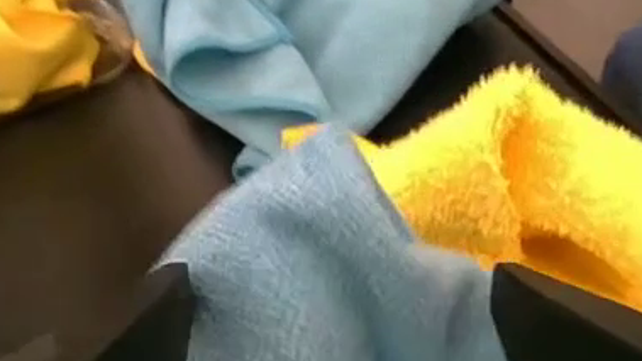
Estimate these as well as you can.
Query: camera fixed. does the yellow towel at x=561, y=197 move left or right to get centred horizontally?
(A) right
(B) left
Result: (B) left
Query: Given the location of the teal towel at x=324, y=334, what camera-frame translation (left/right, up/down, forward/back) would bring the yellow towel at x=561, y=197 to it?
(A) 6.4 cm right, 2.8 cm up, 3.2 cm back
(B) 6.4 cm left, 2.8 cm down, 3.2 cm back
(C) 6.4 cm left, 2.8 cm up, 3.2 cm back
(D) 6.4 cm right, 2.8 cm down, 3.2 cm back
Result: (B) 6.4 cm left, 2.8 cm down, 3.2 cm back
